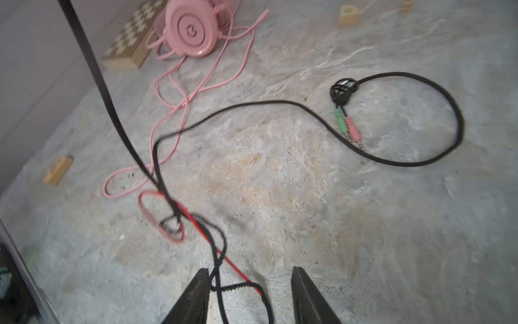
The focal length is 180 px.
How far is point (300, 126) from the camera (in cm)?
26.5
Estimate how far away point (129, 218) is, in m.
0.294
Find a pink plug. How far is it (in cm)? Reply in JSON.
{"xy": [355, 134], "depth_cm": 23.4}
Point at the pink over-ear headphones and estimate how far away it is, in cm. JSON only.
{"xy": [189, 25], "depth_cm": 35.1}
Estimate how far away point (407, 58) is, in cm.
25.5
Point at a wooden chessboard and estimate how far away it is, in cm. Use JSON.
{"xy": [126, 53], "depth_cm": 46.1}
